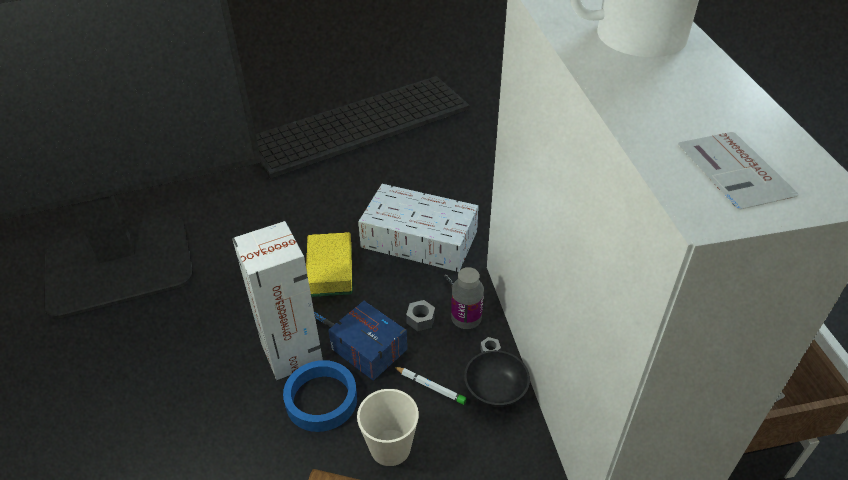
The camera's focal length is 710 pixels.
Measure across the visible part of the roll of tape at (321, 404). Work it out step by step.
True span ≈ 9.7 cm
Edge pixels: (313, 362), (327, 430)
Span in the image = √((327 - 313)² + (430 - 362)²) = 69 px
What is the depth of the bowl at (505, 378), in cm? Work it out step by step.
True span ≈ 8.7 cm
Edge pixels: (464, 378), (529, 378)
Span in the image = 529 - 464 = 65 px
Distance from the camera = focal length · true span / span in the image = 710 · 8.7 / 65 = 95.0 cm
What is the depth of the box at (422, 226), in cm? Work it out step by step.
True span ≈ 17.8 cm
Edge pixels: (364, 212), (472, 239)
Span in the image = √((472 - 364)² + (239 - 212)²) = 111 px
Distance from the camera = focal length · true span / span in the image = 710 · 17.8 / 111 = 113.9 cm
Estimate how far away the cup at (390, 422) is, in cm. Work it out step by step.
True span ≈ 8.8 cm
Edge pixels: (377, 391), (406, 458)
Span in the image = √((406 - 377)² + (458 - 391)²) = 73 px
Distance from the camera = focal length · true span / span in the image = 710 · 8.8 / 73 = 85.6 cm
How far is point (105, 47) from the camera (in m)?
0.898
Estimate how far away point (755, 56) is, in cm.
158.8
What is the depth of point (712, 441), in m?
0.724
